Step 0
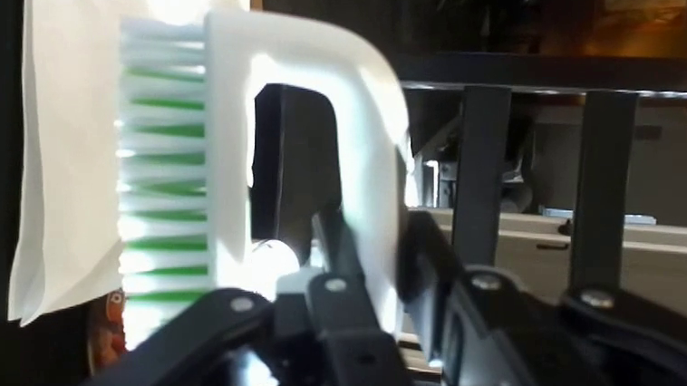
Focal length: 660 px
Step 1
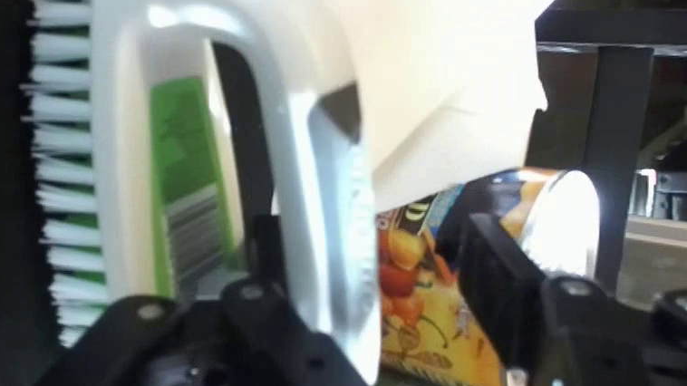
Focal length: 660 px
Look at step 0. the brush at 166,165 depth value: 15.2 cm
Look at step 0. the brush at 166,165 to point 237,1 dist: 22.5 cm
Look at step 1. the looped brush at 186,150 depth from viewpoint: 14.5 cm
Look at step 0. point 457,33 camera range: 498.4 cm
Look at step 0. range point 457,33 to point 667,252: 271.7 cm
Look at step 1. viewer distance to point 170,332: 11.2 cm
